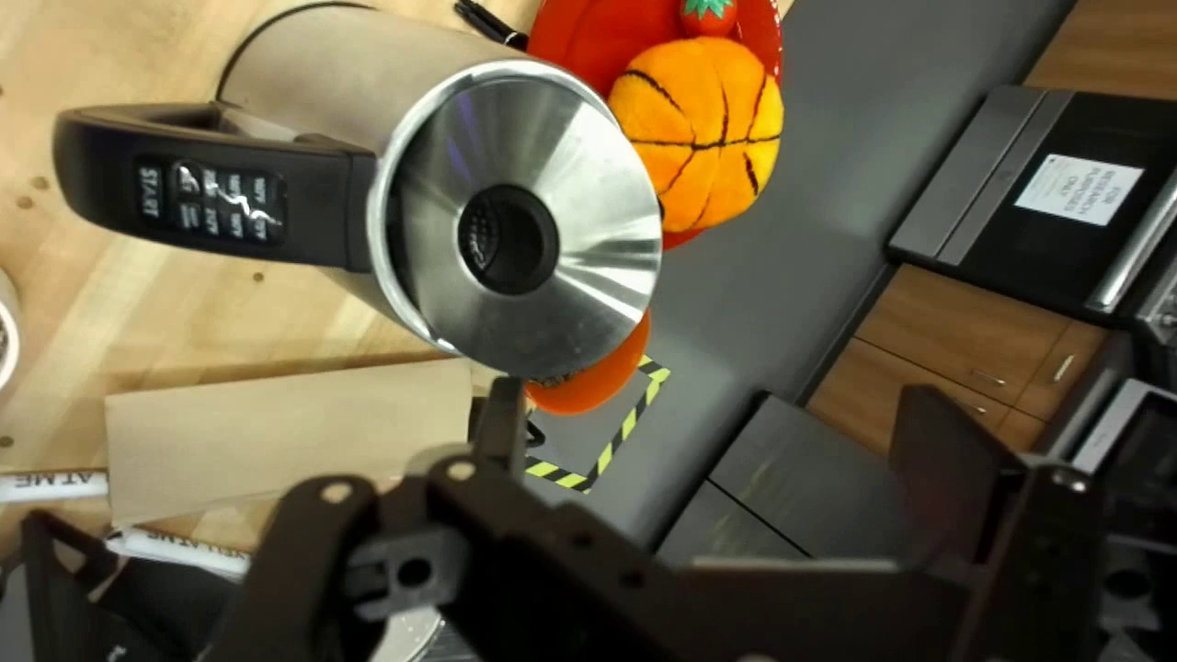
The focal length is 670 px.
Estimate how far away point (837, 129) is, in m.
2.472
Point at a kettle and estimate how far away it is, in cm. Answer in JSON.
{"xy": [402, 157], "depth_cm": 23.1}
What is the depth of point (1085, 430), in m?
2.457
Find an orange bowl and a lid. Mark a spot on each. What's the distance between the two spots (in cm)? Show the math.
Orange bowl: pixel (570, 398), depth ≈ 56.8 cm
Lid: pixel (525, 228), depth ≈ 26.3 cm
Difference across the image ≈ 9.7 cm
Depth difference = 56.8 − 26.3 = 30.5 cm
Straight-line distance = √(difference across the image² + depth difference²) = √(9.7² + 30.5²) = 32.0 cm
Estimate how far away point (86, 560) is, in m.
0.430
